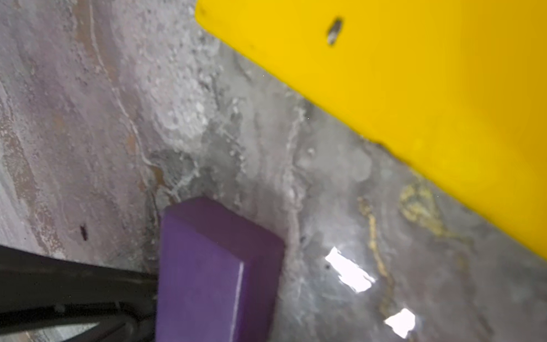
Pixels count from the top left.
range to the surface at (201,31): 0.095 meters
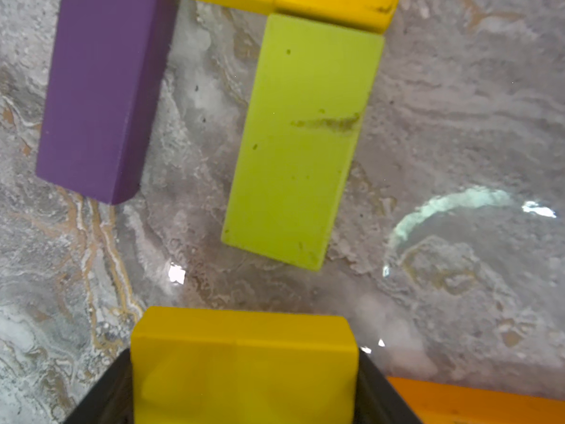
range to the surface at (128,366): 0.086 meters
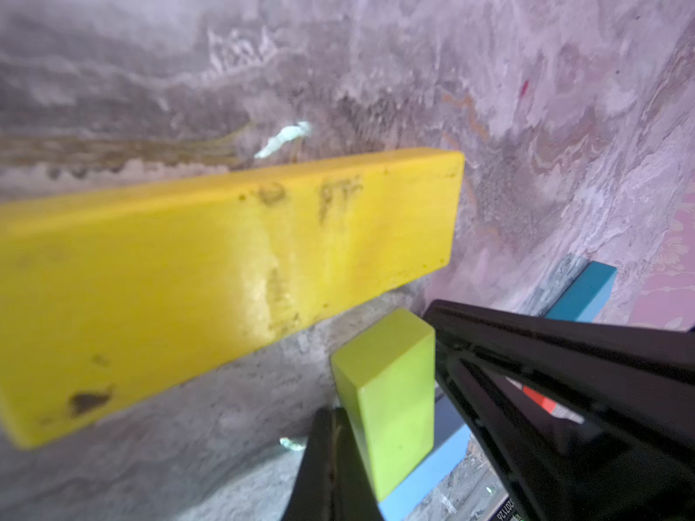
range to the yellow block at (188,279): 0.042 meters
